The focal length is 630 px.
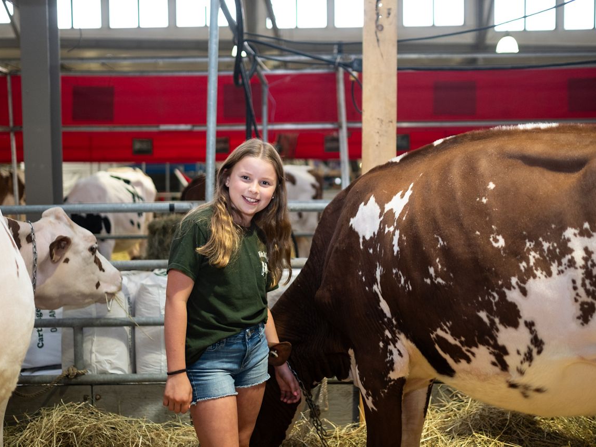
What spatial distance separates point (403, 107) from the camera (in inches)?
311

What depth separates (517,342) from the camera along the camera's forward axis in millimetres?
2163

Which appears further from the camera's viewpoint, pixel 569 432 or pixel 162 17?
pixel 162 17

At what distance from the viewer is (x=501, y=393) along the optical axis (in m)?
2.38

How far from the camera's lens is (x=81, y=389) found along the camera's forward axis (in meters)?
3.84

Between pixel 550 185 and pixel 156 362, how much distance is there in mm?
2726

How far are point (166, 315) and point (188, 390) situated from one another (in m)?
0.28

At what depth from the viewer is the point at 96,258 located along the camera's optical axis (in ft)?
11.7

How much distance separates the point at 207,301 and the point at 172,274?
178mm

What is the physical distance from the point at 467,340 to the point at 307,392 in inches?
42.1

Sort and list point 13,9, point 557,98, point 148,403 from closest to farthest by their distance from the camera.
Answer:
point 148,403
point 557,98
point 13,9

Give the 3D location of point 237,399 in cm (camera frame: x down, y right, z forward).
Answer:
(69, -24, 249)

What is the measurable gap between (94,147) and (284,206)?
629cm

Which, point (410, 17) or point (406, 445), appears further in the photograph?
point (410, 17)

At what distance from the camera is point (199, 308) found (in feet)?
7.82

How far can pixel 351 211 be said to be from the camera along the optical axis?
2.75 m

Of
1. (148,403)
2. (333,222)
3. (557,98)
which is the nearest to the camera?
(333,222)

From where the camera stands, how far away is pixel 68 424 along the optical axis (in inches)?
140

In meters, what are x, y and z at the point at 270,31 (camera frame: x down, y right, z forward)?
(-5.22, -0.75, 17.12)

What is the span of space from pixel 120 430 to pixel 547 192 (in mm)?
2698

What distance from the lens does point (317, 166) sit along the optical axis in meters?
19.7

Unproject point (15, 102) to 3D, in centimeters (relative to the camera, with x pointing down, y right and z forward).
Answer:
(-149, -347, 772)

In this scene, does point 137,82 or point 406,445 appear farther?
point 137,82
